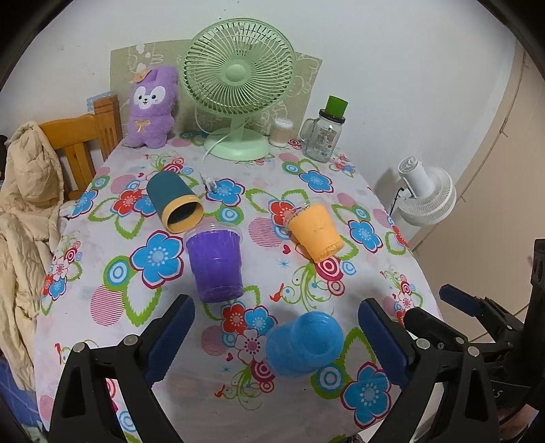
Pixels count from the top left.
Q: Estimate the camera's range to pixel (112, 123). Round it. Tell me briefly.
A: Around 38cm.
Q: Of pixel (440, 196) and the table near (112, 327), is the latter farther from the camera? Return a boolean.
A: False
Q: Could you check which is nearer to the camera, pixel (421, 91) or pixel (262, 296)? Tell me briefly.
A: The nearer one is pixel (262, 296).
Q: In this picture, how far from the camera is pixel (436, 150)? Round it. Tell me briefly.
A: That's 74cm.
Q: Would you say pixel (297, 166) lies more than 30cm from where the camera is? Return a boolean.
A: True
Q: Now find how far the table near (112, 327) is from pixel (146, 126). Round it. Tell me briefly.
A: Estimated: 45cm.
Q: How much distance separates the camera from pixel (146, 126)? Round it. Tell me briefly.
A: 39cm, roughly.
